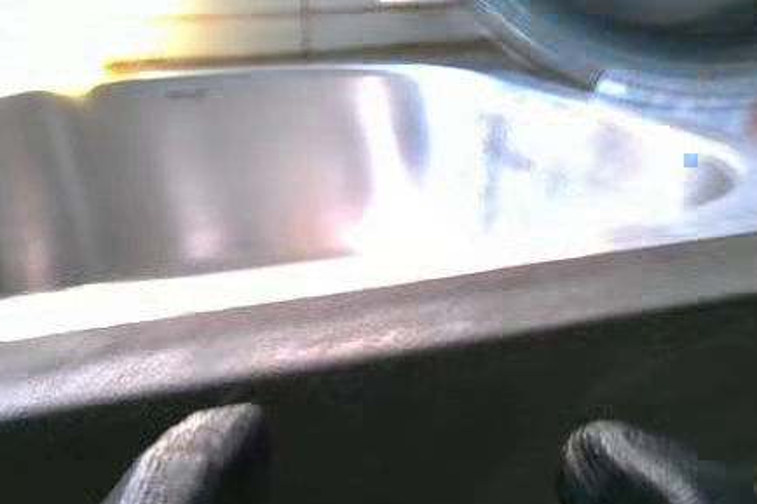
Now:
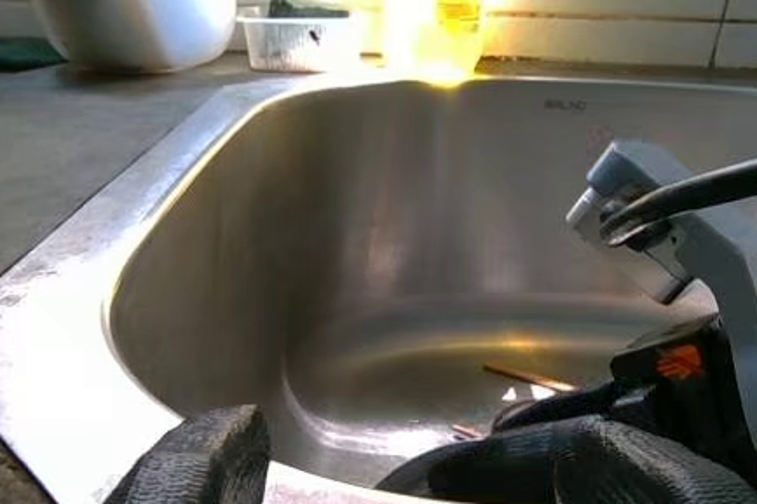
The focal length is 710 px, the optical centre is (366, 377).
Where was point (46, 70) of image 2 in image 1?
out of view
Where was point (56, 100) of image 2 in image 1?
out of view
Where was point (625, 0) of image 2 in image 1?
[222, 4]
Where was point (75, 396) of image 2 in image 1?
out of view
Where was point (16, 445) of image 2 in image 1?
out of view
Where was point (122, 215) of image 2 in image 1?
out of view
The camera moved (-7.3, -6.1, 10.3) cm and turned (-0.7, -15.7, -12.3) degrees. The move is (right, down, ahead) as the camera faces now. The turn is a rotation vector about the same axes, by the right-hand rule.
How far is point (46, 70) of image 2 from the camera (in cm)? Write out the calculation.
Match in image 1: out of view, so can't triangulate
Depth by eye ≈ 46.7 cm
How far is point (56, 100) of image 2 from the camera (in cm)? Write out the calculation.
Match in image 1: out of view, so can't triangulate
Depth by eye ≈ 38.9 cm
